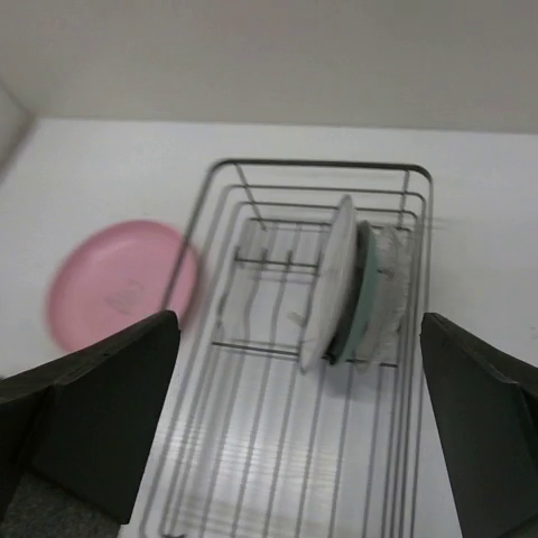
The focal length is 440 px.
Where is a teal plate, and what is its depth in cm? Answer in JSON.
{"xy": [361, 303], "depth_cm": 37.0}
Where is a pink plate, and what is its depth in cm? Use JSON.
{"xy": [111, 280], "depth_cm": 57.5}
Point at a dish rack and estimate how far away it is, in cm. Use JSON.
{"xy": [268, 448], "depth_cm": 45.2}
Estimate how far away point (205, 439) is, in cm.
46.8
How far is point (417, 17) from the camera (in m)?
0.48
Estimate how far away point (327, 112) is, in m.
0.64
